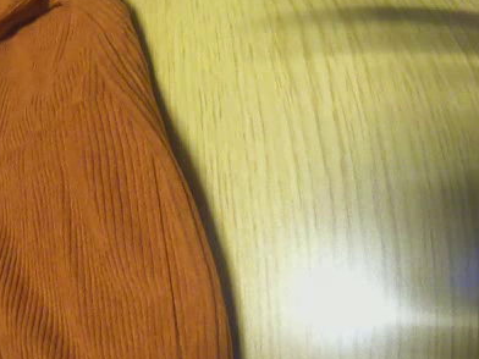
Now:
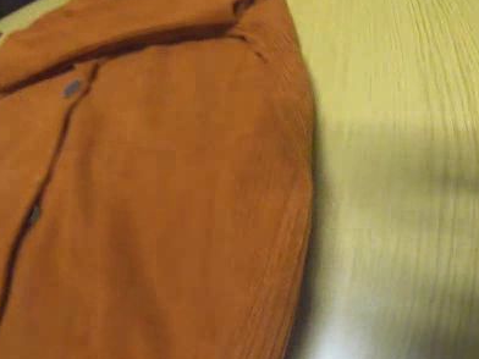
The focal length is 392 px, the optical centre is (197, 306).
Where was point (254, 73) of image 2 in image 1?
[76, 35]
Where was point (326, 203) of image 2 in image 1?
[175, 144]
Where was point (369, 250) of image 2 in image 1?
[237, 185]
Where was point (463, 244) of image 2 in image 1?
[358, 137]
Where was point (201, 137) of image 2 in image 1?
[41, 122]
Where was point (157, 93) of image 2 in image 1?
[2, 93]
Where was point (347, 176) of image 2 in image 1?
[190, 104]
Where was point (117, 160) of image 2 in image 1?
out of view
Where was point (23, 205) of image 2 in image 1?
out of view
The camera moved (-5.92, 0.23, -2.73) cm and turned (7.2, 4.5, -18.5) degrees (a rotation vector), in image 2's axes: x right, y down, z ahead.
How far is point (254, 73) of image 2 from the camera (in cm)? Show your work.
Same point in image 1: (76, 35)
Lens distortion: too large to triangulate
Depth by eye ≈ 19.7 cm
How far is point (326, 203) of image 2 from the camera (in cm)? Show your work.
Same point in image 1: (175, 144)
Lens distortion: too large to triangulate
Depth by eye ≈ 16.8 cm
